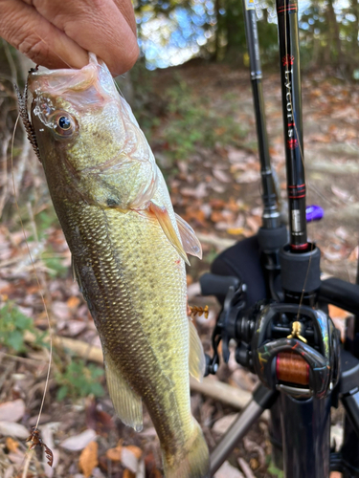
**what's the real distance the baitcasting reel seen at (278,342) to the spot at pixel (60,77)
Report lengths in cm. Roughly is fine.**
Best guess: 21 cm.

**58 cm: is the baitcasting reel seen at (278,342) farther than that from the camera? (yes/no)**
no

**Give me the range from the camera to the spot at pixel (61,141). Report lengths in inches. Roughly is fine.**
Somewhere near 12 in.

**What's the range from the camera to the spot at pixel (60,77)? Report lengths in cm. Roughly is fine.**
Around 29 cm.

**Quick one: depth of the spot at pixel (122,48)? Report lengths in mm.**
About 273 mm.

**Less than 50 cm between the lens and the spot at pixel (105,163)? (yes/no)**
yes

